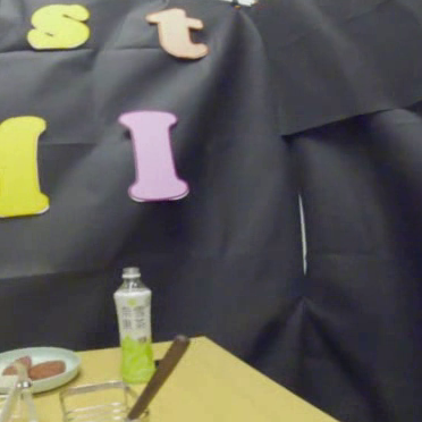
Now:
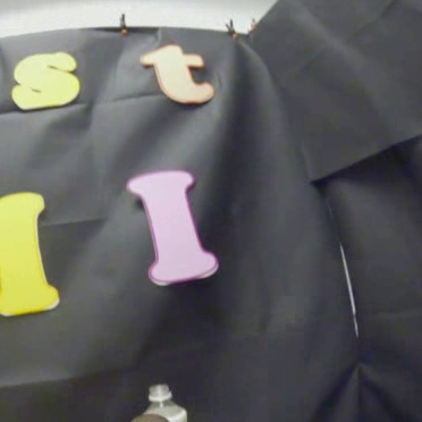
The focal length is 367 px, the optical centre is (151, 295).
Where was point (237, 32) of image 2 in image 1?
[240, 3]
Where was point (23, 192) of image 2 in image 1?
[28, 115]
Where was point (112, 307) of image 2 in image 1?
[94, 217]
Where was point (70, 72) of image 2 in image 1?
[82, 21]
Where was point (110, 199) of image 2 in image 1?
[103, 128]
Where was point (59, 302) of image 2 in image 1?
[48, 208]
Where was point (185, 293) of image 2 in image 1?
[158, 212]
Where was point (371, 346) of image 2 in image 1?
[317, 282]
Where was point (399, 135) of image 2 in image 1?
[365, 108]
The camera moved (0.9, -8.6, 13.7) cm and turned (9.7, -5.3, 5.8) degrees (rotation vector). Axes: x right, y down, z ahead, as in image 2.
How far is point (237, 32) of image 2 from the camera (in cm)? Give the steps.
In image 1: (240, 3)
Lens distortion: too large to triangulate
Depth by eye ≈ 98.8 cm
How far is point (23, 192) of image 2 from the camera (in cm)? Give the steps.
In image 1: (28, 115)
Lens distortion: too large to triangulate
Depth by eye ≈ 80.1 cm
